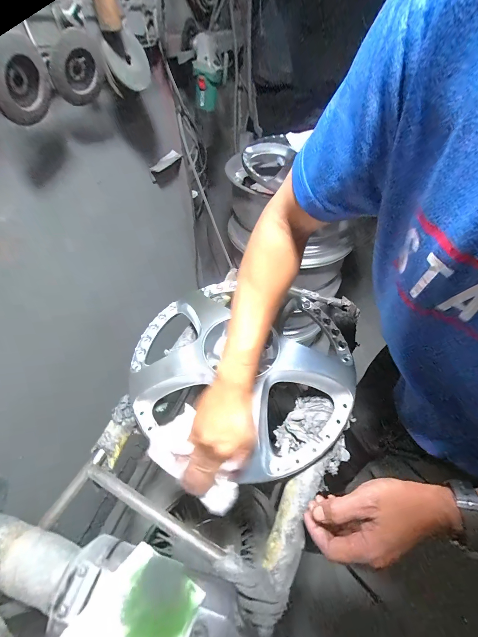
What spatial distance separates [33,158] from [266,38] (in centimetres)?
116.3

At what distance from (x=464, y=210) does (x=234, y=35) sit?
105.4cm

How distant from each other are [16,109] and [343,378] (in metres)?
0.606

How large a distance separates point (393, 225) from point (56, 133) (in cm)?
51.6

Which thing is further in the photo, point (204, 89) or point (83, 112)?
point (204, 89)

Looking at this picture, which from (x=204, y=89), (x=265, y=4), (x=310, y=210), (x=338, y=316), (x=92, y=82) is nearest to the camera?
(x=310, y=210)

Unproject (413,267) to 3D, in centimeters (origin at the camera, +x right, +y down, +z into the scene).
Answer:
(15.4, -4.5, 22.8)

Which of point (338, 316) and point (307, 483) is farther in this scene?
point (338, 316)

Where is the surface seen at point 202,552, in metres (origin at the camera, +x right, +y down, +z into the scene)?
(-0.049, 0.308, 0.341)

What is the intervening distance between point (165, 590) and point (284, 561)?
0.147 meters

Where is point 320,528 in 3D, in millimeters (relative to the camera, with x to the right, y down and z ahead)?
(94, 244, 301)

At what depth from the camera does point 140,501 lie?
37.7 cm

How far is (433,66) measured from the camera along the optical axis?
0.160 metres

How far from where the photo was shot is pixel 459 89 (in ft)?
0.516

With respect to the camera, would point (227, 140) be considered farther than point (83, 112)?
Yes

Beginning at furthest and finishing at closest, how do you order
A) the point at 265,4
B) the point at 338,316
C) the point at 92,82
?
the point at 265,4 → the point at 338,316 → the point at 92,82

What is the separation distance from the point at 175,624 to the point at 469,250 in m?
0.423

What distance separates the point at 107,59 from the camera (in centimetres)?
40.8

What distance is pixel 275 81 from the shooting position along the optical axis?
1.222 m

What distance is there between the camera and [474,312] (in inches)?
8.26

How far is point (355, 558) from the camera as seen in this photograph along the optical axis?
0.267 meters

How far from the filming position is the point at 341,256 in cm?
84.9

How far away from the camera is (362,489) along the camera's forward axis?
11.26 inches
